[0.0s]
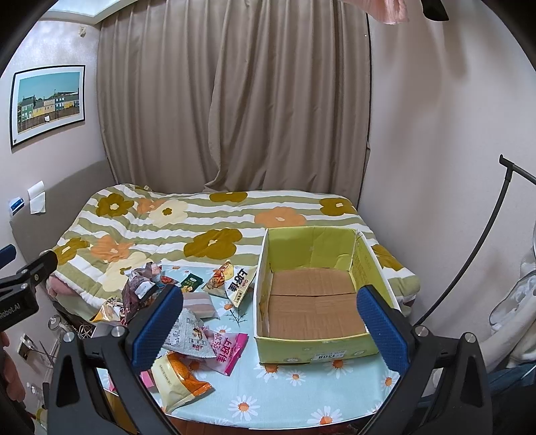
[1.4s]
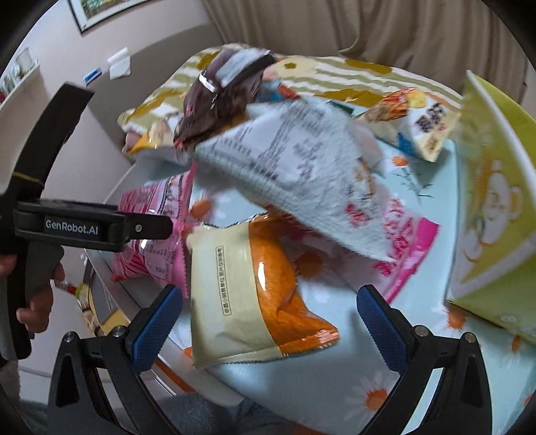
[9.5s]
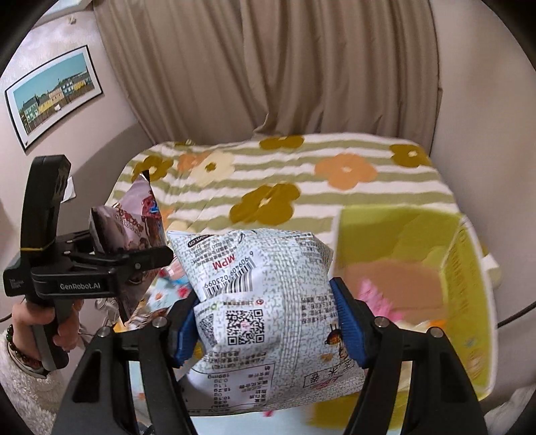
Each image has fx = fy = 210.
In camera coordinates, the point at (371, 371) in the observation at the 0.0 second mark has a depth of 26.8 centimeters.
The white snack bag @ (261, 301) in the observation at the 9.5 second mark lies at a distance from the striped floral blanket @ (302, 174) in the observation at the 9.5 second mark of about 85.8 centimeters.
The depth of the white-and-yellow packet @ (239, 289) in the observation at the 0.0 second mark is 44.0 centimeters.
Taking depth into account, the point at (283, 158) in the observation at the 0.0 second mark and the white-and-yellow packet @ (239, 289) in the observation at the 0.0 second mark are 121.7 centimeters apart.
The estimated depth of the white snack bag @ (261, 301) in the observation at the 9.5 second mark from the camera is 8.3 centimeters.
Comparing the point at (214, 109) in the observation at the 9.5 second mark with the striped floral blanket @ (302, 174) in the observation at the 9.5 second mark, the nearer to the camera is the striped floral blanket @ (302, 174) in the observation at the 9.5 second mark.
